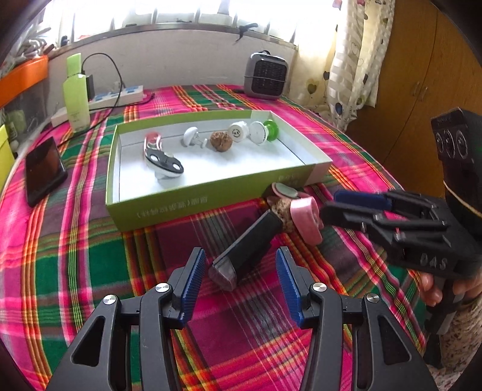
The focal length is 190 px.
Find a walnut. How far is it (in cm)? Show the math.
Pixel: (221, 140)
Edge pixels: (214, 148), (227, 133)
Size in the image = √((227 - 214)² + (148 - 133)²) = 20 px
True size ≈ 2.5 cm
Distance = focal length × true size / size in the image = 190 × 2.5 / 20 = 23.8 cm
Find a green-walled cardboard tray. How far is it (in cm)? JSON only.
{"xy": [169, 207], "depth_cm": 13.9}
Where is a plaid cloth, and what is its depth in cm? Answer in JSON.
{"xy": [90, 265], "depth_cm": 10.9}
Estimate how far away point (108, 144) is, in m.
0.209
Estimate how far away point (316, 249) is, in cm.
16.1
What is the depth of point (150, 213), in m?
0.133
